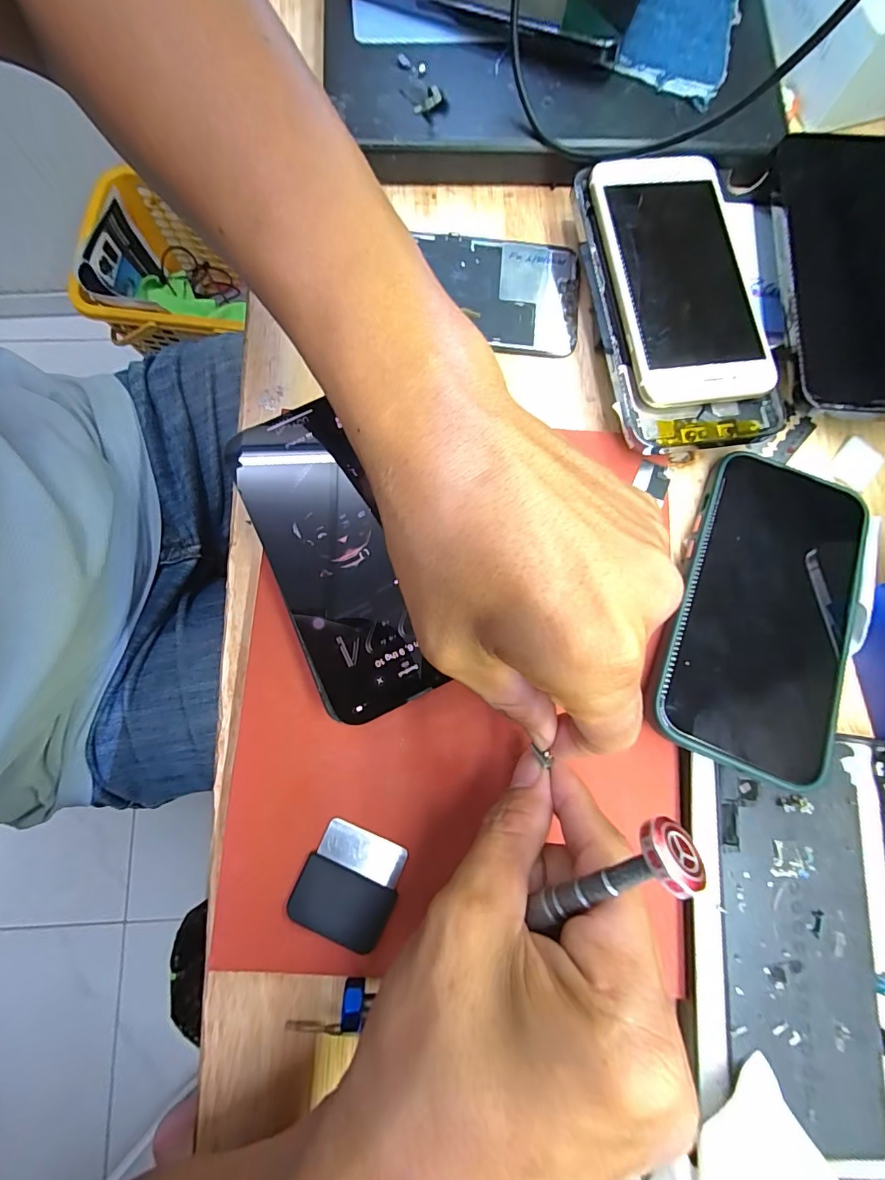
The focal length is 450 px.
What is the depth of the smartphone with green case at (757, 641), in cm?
20.2
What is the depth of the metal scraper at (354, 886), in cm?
18.6
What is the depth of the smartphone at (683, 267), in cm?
21.7
